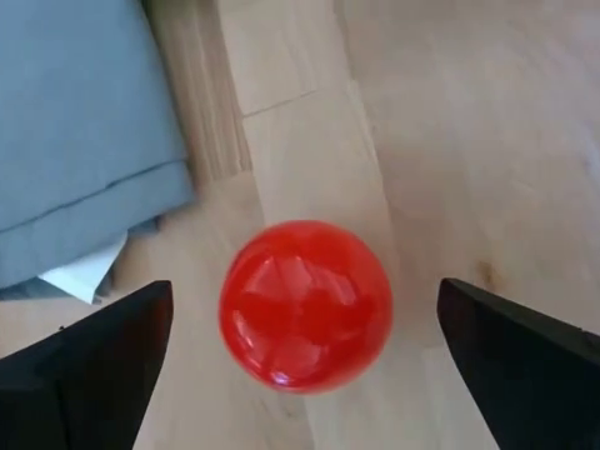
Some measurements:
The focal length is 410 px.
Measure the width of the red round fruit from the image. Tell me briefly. It's about 0.054m across.
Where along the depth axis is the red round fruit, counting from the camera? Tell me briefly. Around 0.117m.
